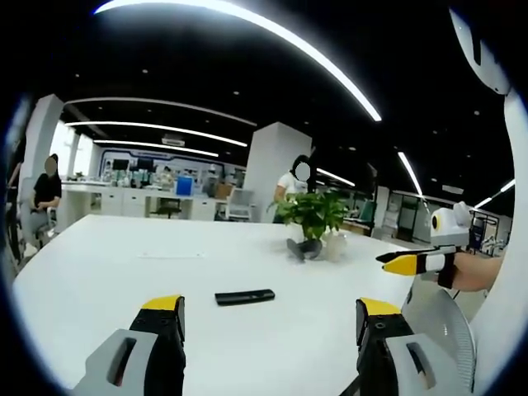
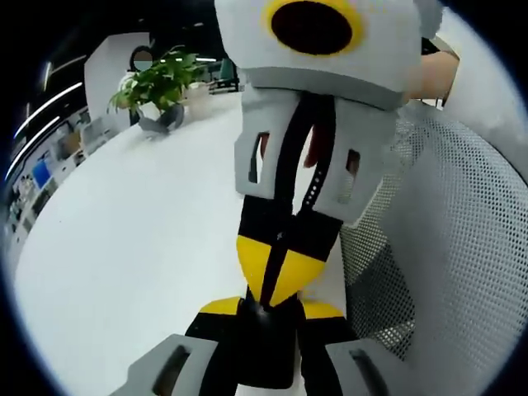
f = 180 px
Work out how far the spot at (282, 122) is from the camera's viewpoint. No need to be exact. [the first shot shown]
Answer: 321 cm
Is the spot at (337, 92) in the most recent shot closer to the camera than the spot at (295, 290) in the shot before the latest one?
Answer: Yes
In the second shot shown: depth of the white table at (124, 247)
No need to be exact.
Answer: 15 cm
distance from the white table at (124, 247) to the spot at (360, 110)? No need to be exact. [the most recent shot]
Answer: 26 cm
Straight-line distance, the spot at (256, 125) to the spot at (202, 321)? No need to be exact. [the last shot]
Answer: 11 cm
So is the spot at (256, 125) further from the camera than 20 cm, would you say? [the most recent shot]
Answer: No
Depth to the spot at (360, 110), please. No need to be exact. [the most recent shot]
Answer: 7 cm
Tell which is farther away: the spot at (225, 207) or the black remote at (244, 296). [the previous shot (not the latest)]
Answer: The spot at (225, 207)
